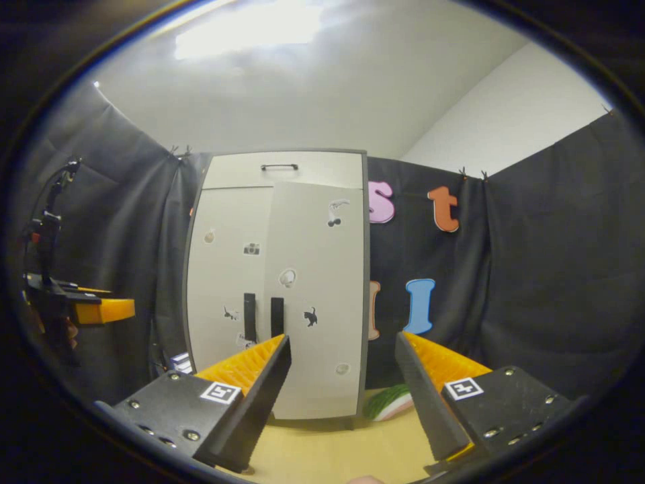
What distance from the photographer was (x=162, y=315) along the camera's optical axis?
2.330 ft

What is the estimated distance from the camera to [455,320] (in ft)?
2.873

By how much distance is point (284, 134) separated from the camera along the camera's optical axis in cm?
213.9

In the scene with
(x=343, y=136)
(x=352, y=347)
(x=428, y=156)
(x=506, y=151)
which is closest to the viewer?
(x=352, y=347)

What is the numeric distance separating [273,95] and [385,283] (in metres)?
2.027

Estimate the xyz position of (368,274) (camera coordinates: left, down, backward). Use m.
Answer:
(-0.123, 0.099, -0.561)

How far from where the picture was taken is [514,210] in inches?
31.22

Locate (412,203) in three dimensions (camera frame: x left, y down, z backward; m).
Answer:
(-0.444, -0.222, -0.989)

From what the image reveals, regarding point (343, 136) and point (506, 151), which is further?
point (343, 136)

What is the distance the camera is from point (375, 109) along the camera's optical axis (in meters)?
1.693

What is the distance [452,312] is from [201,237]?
3.739 feet

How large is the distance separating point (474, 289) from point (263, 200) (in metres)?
1.099

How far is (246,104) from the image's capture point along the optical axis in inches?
63.35

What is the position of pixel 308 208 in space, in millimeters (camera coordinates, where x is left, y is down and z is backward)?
(35, -93, -526)

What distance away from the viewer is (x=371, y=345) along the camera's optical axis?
87.1 centimetres

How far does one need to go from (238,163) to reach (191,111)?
1.830 metres

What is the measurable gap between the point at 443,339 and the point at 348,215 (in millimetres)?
889

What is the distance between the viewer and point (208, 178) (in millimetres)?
626

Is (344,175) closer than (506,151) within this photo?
Yes

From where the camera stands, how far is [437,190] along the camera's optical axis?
1.011 metres

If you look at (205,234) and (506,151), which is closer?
(205,234)

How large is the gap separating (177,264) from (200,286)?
40.0cm

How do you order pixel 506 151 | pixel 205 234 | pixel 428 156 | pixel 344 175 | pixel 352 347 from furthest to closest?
pixel 428 156
pixel 506 151
pixel 344 175
pixel 205 234
pixel 352 347
